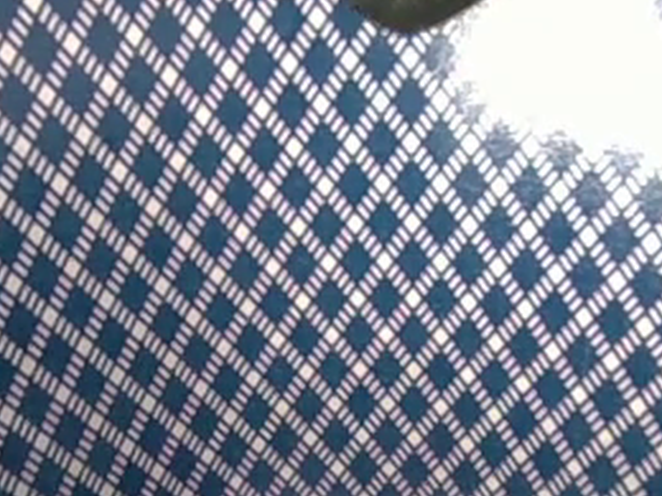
| point (357, 395) depth (from camera) | 3 inches |
| distance camera to point (581, 359) | 3 inches |
| point (120, 377) observed depth | 3 inches |
| point (365, 90)–point (120, 377) distance | 1 inch |
| point (622, 337) distance to camera | 3 inches |
